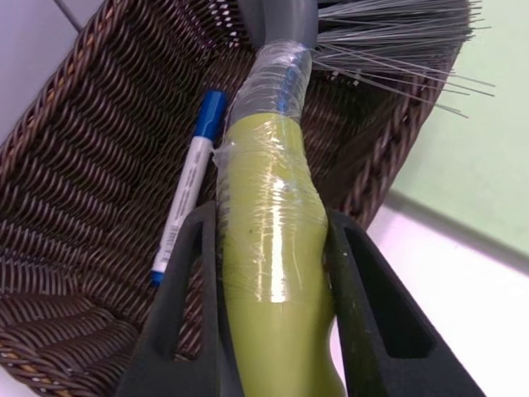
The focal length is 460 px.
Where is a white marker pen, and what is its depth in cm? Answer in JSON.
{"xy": [214, 99], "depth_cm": 33.1}
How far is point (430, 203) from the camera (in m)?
0.316
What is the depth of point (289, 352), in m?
0.101
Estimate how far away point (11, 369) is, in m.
0.230
